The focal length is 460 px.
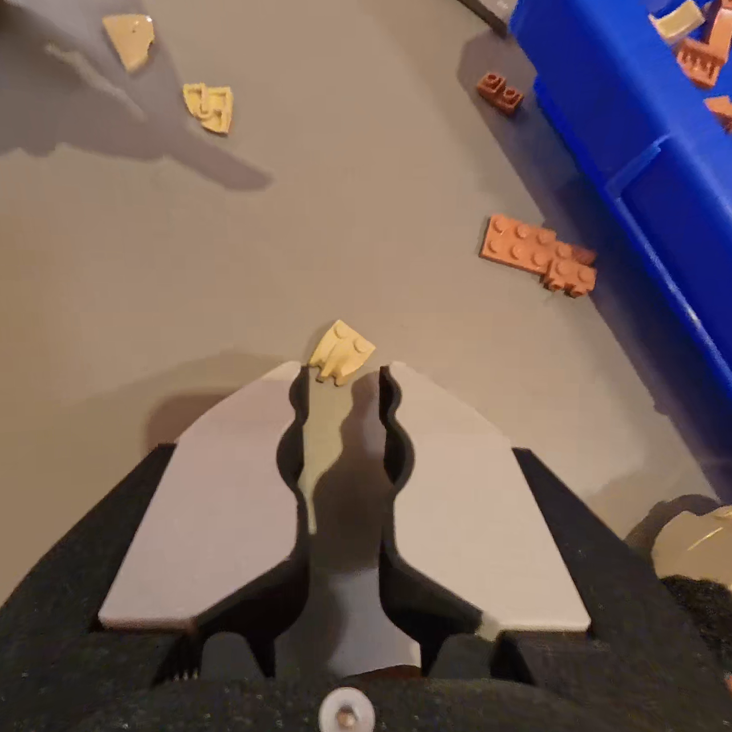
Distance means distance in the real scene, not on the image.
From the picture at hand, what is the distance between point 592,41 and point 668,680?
15.1cm

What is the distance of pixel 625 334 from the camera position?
0.562 ft

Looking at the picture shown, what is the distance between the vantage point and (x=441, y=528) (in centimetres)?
7.6

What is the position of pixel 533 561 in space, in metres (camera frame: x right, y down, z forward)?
(0.026, 0.031, 0.071)

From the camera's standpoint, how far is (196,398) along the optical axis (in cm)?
15.0

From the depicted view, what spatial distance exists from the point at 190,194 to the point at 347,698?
0.531 feet

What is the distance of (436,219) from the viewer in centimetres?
17.2

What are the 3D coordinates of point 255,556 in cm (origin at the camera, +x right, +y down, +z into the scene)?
(-1.7, 3.0, 6.8)

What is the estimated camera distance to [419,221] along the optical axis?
0.171 m

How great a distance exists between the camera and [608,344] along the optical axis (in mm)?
170

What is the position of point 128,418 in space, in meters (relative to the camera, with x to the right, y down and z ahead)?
(-0.078, 0.018, 0.146)

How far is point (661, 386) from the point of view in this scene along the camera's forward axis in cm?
16.9

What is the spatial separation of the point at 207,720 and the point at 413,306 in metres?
0.137

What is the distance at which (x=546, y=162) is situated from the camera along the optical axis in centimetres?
18.2

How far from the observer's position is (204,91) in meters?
0.167
